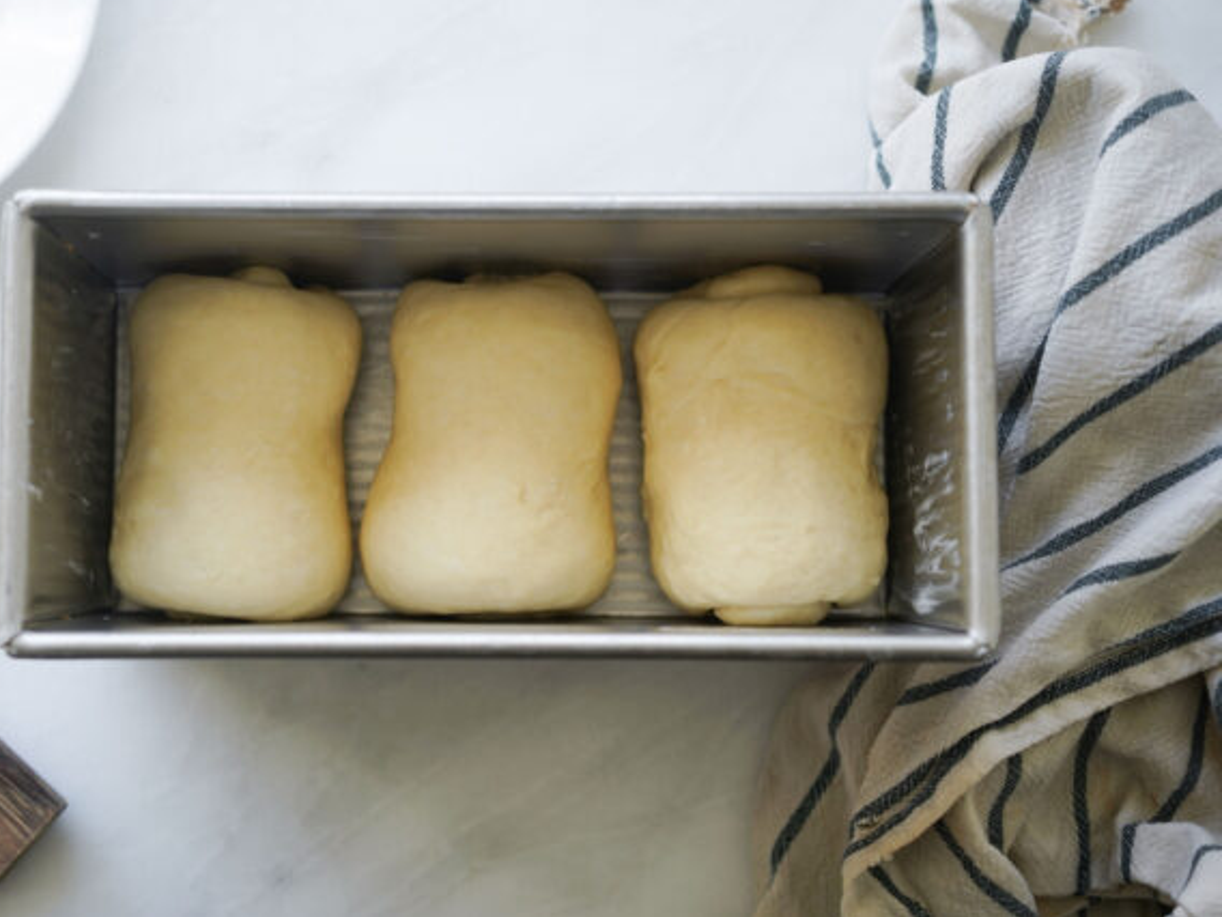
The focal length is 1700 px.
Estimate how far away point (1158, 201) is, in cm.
43.1
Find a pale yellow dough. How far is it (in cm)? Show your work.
Pixel: (762, 448)
Edges: (754, 267), (771, 625)
Size in the image = sqrt((771 - 754)**2 + (625 - 267)**2) = 358 px
True size ~ 9.0 cm
Distance = focal length * true size / size in the image = 1700 * 9.0 / 358 = 42.7 cm
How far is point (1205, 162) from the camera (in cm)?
43.4
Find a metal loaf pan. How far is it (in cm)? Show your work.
Pixel: (495, 235)
Edges: (5, 390), (986, 407)
Size in the image = sqrt((986 - 5)**2 + (407 - 390)**2) = 981 px
True size ~ 24.3 cm
Distance = focal length * true size / size in the image = 1700 * 24.3 / 981 = 42.1 cm
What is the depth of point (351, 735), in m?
0.48
